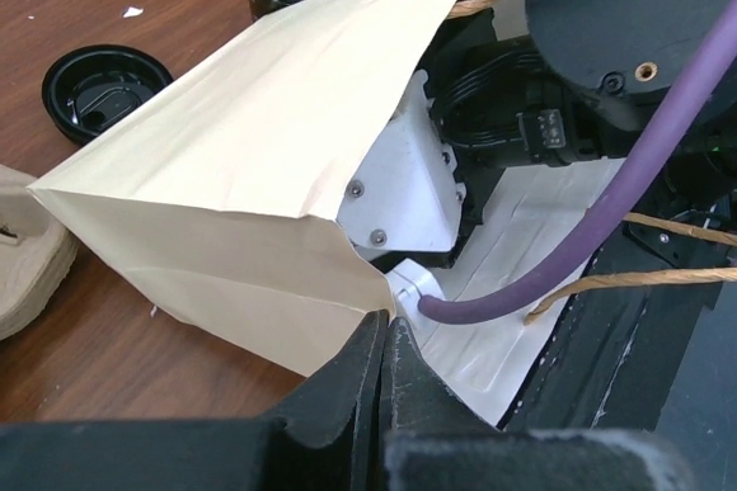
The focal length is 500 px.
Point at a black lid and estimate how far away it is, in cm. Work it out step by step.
Location: (99, 83)
Edge pixels: (51, 116), (141, 52)
Apparent span = √((141 - 51)² + (116 - 52)²) = 110 px
Real span ≈ 8.3 cm
Distance from the camera = focal length · real span / apparent span = 500 · 8.3 / 110 = 37.7 cm
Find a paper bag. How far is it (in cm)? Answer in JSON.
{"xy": [207, 197], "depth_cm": 16.4}
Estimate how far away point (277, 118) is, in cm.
17.1
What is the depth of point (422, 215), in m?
0.171
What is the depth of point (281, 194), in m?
0.143
